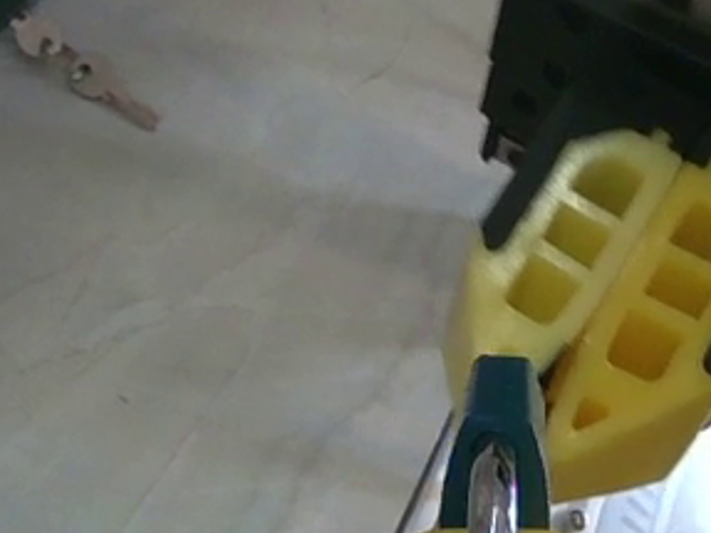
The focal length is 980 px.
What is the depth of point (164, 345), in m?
0.37
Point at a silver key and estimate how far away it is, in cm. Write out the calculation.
Pixel: (92, 75)
Edges: (72, 66), (153, 110)
Apparent span = √((153 - 72)² + (110 - 66)²) = 92 px
Actual span ≈ 3.5 cm
Distance from the camera = focal length · actual span / apparent span = 980 · 3.5 / 92 = 37.3 cm
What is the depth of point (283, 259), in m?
0.41
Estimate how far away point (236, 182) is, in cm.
41.7
